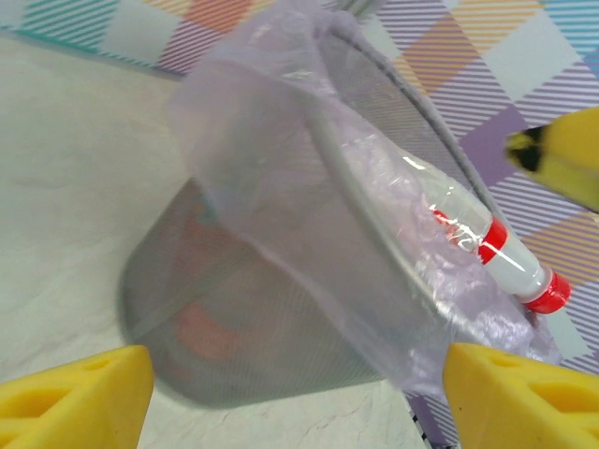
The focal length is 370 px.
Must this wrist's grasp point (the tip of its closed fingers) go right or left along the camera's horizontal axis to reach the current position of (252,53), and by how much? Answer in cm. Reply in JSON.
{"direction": "left", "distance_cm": 2.1}

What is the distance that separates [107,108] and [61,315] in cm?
26.2

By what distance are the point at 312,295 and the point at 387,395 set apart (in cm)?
46.7

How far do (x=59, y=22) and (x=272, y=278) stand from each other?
0.450 m

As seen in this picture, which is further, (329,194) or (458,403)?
(329,194)

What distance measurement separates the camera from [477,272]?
15.5 centimetres

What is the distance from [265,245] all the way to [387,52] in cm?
57.3

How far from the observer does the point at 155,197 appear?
43.2 centimetres

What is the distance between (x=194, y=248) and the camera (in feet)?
0.862

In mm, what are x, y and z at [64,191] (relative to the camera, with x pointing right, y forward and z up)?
(-226, 358, 34)

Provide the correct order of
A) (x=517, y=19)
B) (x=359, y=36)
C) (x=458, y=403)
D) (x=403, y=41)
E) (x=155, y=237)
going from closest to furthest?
1. (x=458, y=403)
2. (x=359, y=36)
3. (x=155, y=237)
4. (x=517, y=19)
5. (x=403, y=41)

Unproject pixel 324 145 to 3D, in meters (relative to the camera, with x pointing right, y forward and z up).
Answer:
(0.013, 0.156, 0.034)

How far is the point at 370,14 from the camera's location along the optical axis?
62.7cm

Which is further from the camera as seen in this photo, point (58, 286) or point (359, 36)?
point (58, 286)

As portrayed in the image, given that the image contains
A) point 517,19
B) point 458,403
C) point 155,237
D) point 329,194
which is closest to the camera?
point 458,403

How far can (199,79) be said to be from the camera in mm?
188

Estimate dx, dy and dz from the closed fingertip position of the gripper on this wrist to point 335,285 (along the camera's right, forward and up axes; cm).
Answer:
(1.7, 6.6, 0.9)

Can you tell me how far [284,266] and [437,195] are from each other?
0.371ft

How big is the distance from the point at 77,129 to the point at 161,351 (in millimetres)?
267

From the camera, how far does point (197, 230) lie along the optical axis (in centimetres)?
26.2

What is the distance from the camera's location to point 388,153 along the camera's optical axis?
0.155m

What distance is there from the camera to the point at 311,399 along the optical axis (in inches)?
17.54

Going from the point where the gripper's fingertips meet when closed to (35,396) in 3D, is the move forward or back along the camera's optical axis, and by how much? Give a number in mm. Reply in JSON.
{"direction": "back", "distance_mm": 23}

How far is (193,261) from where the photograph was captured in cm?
26.3

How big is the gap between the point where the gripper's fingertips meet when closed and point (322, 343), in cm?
12.9

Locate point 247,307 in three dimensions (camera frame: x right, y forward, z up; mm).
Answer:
(-30, 234, -52)

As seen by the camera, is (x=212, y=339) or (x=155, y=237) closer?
(x=212, y=339)
